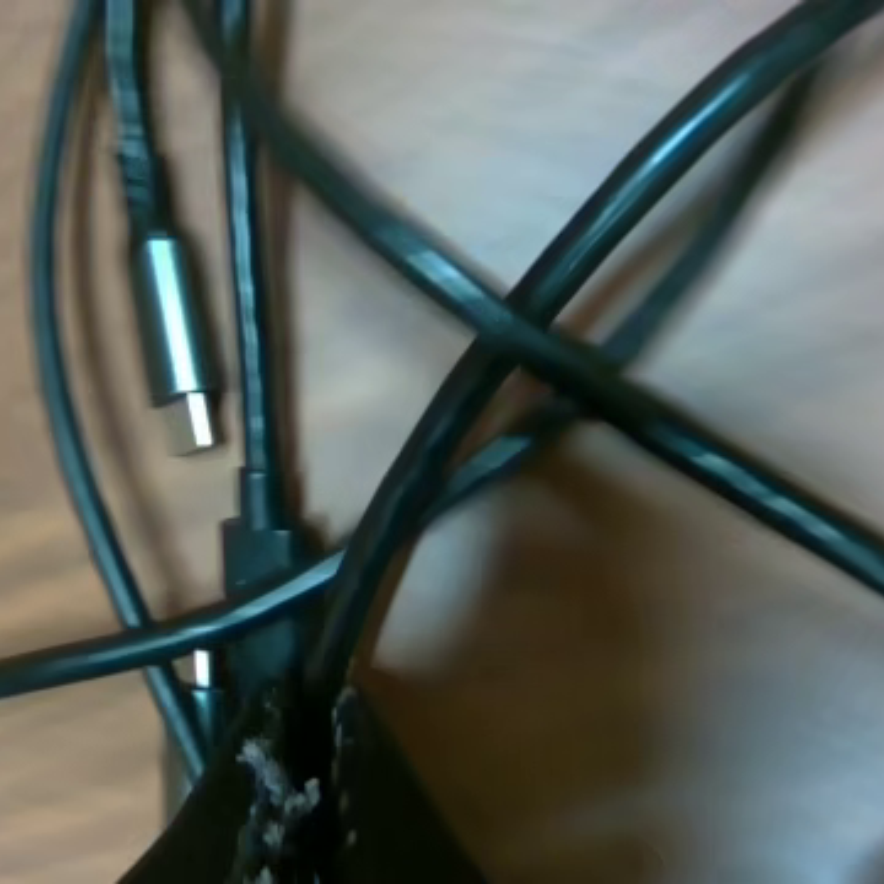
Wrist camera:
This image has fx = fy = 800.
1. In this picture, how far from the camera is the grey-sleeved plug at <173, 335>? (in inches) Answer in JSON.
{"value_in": 4.2}
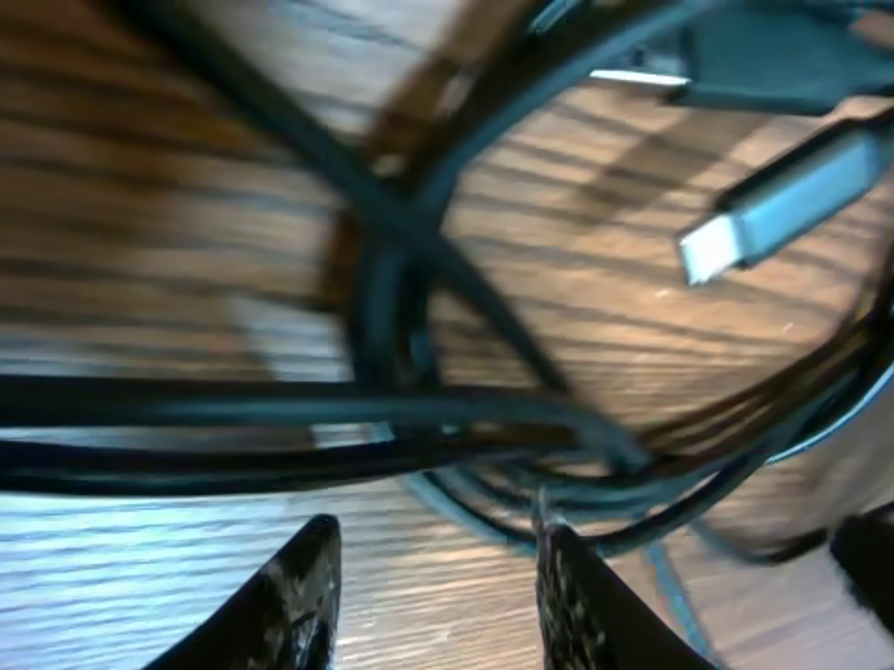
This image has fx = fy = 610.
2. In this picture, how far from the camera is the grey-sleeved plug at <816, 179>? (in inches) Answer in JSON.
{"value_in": 3.9}
